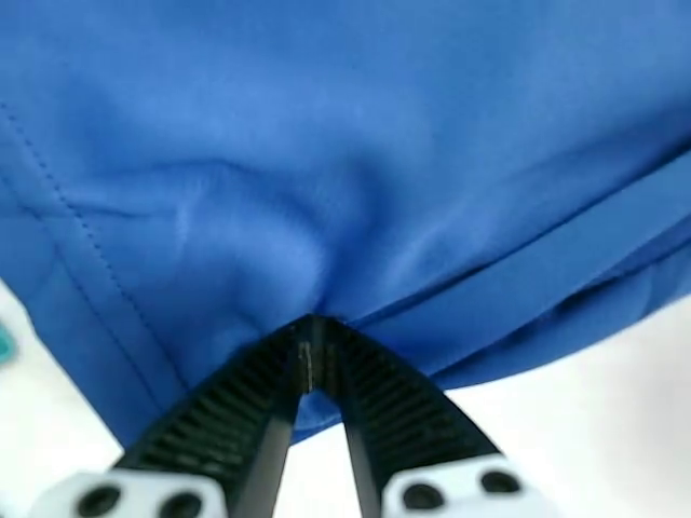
Ranking the surface at [309, 125] and the surface at [591, 471] by depth, the farther comes out as the surface at [591, 471].
A straight line from the surface at [577, 266] to the surface at [66, 356] would be 0.123 m long.
Looking through the camera, the surface at [66, 356] is about 0.115 m away.
Measured from the camera, the surface at [577, 266] is 0.118 m away.
